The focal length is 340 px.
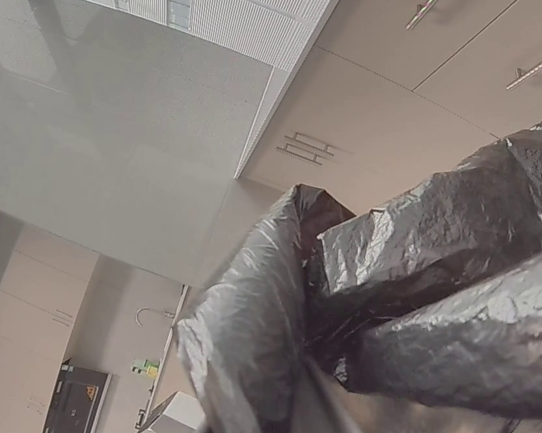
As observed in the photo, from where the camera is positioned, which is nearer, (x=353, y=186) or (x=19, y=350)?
(x=353, y=186)

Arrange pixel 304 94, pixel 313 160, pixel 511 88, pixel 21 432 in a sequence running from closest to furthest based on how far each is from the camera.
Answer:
pixel 511 88 < pixel 304 94 < pixel 313 160 < pixel 21 432

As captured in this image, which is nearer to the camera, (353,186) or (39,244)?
(353,186)

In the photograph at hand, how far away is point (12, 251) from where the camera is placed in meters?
2.251

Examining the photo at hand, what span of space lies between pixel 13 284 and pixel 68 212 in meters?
1.778

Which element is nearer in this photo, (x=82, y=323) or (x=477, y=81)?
(x=477, y=81)

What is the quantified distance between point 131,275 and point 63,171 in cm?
178.9

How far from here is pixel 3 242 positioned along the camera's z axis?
2345 mm

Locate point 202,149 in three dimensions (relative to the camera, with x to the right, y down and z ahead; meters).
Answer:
(-0.266, -0.257, 1.268)

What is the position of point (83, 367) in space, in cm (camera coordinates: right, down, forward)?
(-151.6, 125.9, 245.5)

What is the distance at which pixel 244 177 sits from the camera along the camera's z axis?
4.227 feet

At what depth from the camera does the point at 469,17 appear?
411 mm

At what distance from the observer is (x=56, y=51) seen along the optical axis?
116.6 cm

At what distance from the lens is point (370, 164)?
0.941 metres

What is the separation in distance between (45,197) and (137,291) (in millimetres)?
1796

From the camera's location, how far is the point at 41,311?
2.243 metres

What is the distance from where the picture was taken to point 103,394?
2.422 meters

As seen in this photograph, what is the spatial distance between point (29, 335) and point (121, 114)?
81.38 inches

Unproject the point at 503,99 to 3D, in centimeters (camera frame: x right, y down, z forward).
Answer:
(44.9, -21.5, 54.5)

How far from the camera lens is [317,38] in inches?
21.71

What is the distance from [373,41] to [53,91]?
1228 mm

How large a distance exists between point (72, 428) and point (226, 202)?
2494 millimetres

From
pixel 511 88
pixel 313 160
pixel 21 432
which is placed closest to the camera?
pixel 511 88
